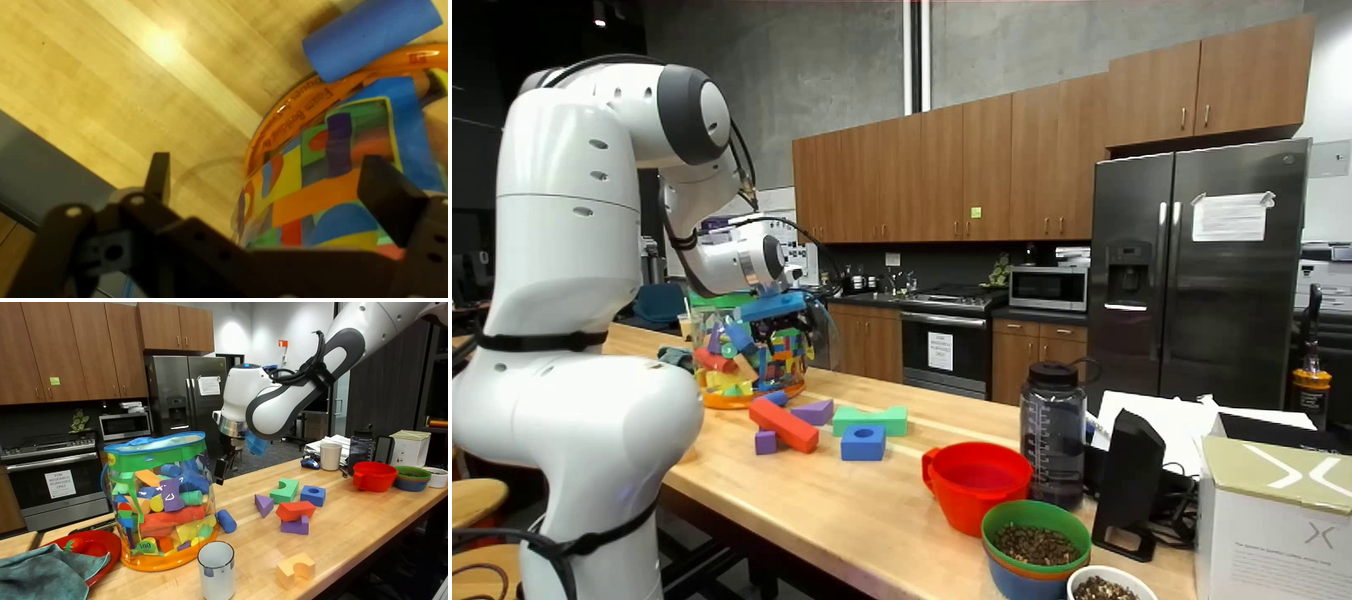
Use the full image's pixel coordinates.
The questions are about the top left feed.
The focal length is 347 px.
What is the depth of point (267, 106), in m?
0.305
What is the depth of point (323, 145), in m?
0.221
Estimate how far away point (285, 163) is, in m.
0.240
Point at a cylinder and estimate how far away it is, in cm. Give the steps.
Position in the image: (372, 29)
Opposite edges: (355, 7), (384, 55)
Size in pixels = √((384 - 355)² + (55 - 7)²) = 56 px
Physical size ≈ 3.5 cm
Depth = focal length · physical size / size in pixels = 347 · 3.5 / 56 = 21.7 cm
